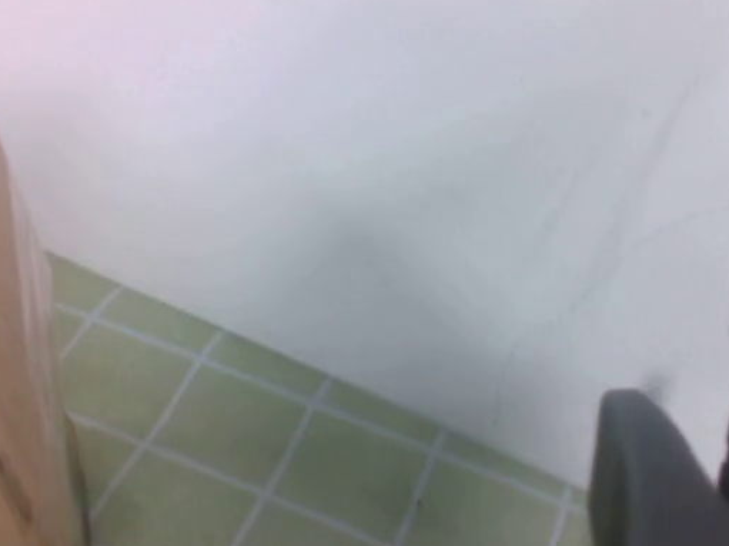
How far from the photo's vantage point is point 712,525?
0.080m

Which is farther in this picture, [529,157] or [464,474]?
[464,474]

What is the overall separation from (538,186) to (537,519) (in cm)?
12.1

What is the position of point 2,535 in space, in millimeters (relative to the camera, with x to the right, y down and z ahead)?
(-70, 51, 169)

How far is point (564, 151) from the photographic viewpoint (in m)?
0.237

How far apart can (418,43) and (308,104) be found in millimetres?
45

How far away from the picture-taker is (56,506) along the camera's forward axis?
19.0cm

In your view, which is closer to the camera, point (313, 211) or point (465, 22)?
point (465, 22)

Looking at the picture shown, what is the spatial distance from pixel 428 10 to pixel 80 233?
0.192 meters

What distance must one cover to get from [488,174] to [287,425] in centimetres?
12.7

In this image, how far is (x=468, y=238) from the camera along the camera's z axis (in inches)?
10.62

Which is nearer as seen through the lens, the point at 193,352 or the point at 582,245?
the point at 582,245

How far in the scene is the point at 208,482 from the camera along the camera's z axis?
0.988 ft

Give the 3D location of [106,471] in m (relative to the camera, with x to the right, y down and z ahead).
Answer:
(-0.090, 0.069, 0.302)

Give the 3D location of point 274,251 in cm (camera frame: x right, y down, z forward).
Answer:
(-3.3, -0.8, 31.4)

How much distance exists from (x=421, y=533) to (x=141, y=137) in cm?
16.9

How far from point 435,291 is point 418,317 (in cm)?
1.5

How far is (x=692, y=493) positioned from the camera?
8.6cm

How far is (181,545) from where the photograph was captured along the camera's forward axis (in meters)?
0.284

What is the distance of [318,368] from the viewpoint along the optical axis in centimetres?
33.9

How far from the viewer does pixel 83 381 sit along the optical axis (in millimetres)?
330
